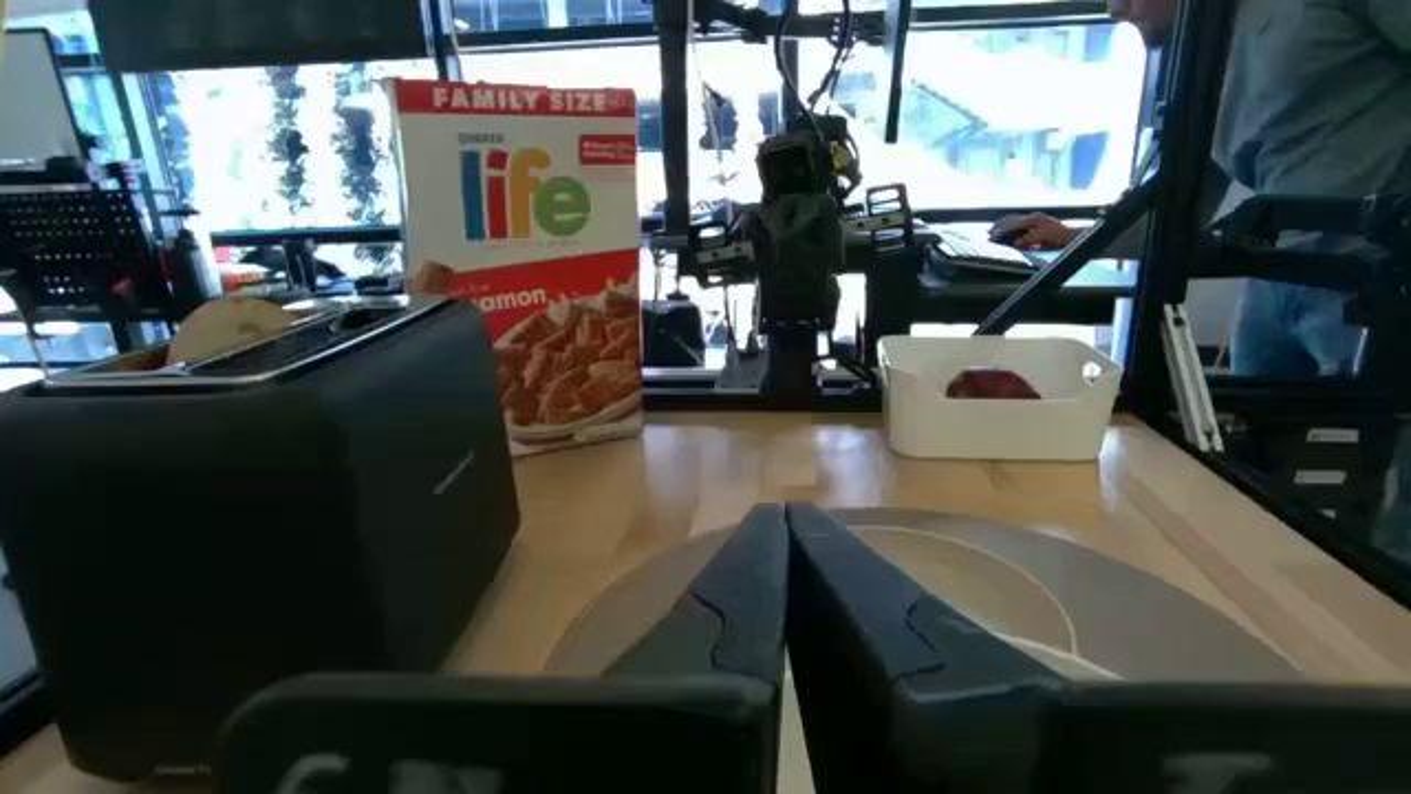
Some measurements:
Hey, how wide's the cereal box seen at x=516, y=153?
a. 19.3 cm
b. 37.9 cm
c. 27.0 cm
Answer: a
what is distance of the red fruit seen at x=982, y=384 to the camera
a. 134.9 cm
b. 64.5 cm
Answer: b
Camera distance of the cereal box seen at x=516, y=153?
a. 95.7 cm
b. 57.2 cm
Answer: b
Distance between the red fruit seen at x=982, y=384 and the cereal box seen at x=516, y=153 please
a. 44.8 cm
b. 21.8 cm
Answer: a
